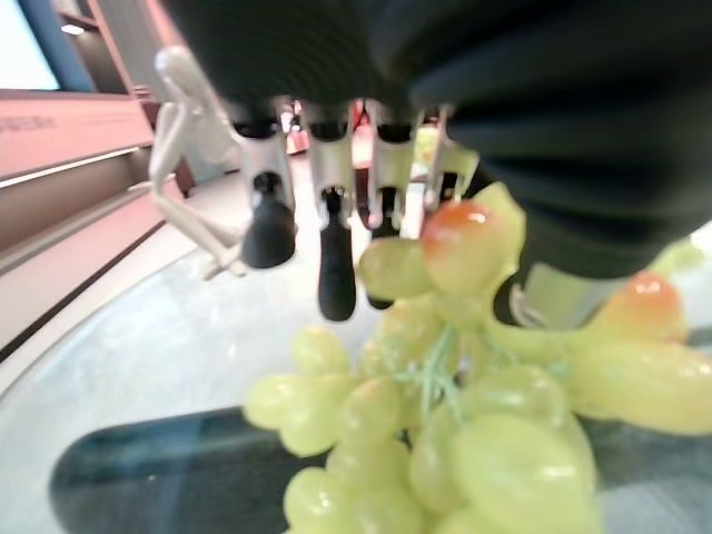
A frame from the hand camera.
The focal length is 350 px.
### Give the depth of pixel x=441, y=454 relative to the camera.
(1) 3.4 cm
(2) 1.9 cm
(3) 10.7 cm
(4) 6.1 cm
3

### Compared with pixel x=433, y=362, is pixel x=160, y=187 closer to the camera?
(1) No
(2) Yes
1

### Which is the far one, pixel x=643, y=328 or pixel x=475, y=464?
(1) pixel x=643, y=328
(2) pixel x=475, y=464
1

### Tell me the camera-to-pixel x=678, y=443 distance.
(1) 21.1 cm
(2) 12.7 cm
2

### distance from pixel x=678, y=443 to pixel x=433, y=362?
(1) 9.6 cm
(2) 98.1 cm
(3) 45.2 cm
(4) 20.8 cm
1

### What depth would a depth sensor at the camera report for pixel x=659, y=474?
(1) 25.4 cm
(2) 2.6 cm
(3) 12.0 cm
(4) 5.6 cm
3

